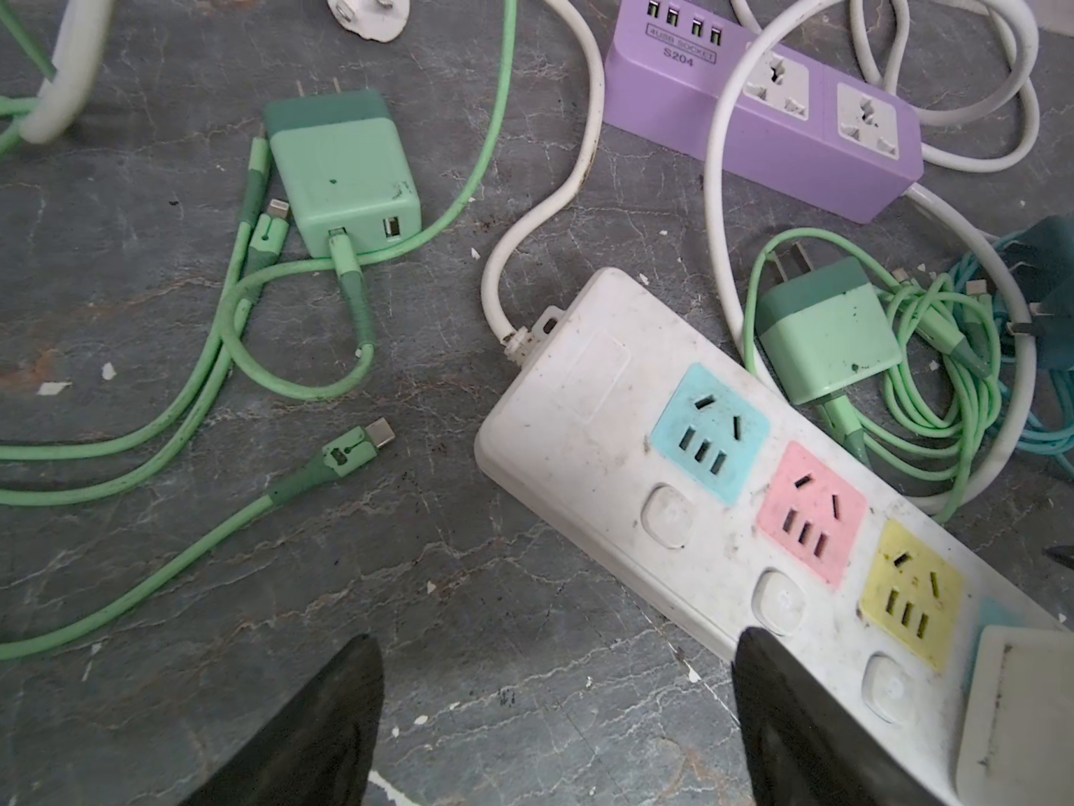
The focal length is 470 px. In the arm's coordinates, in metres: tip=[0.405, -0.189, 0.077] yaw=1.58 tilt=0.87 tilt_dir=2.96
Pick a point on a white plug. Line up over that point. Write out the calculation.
White plug: pixel (382, 30)
Spot straight below the gripper: (514, 643)
Offset right in the image ≈ -0.066 m
Offset up in the image ≈ 0.225 m
Image right, in the arm's axes = (cos(yaw), sin(yaw)) = (cos(1.58), sin(1.58)) = (-0.009, 1.000)
Image up, in the arm's axes = (-sin(yaw), cos(yaw)) = (-1.000, -0.009)
Move = offset right * image right + offset up * image up = -0.066 * (-0.009, 1.000) + 0.225 * (-1.000, -0.009) = (-0.224, -0.068) m
New position = tip + move = (0.405, -0.189) + (-0.224, -0.068) = (0.181, -0.257) m
Length of the move = sqrt((-0.224)^2 + (-0.068)^2) = 0.234 m
Lined up to begin with (within 0.02 m)? 0.234 >= 0.02, so no
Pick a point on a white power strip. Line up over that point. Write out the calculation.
White power strip: pixel (642, 444)
Spot straight below the gripper: (514, 643)
Offset right in the image ≈ 0.034 m
Offset up in the image ≈ 0.054 m
Image right, in the arm's axes = (cos(yaw), sin(yaw)) = (cos(1.58), sin(1.58)) = (-0.009, 1.000)
Image up, in the arm's axes = (-sin(yaw), cos(yaw)) = (-1.000, -0.009)
Move = offset right * image right + offset up * image up = 0.034 * (-0.009, 1.000) + 0.054 * (-1.000, -0.009) = (-0.054, 0.034) m
New position = tip + move = (0.405, -0.189) + (-0.054, 0.034) = (0.351, -0.155) m
Length of the move = sqrt((-0.054)^2 + 0.034^2) = 0.064 m
Lined up to begin with (within 0.02 m)? 0.064 >= 0.02, so no
